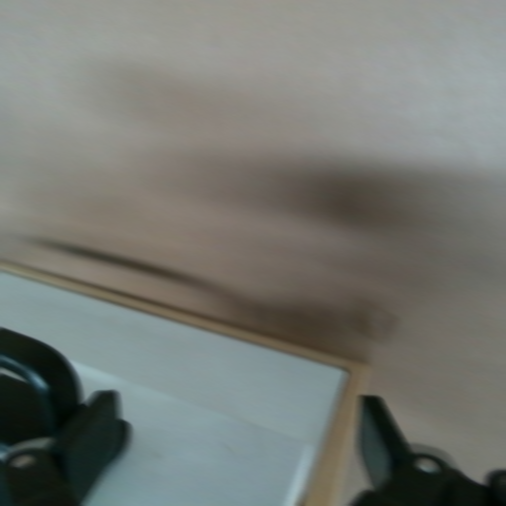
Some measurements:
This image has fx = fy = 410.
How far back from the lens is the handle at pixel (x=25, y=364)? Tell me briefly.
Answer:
I'd estimate 14.8 centimetres.
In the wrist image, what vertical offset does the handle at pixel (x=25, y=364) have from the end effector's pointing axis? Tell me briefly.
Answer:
2.1 centimetres up relative to the gripper axis.
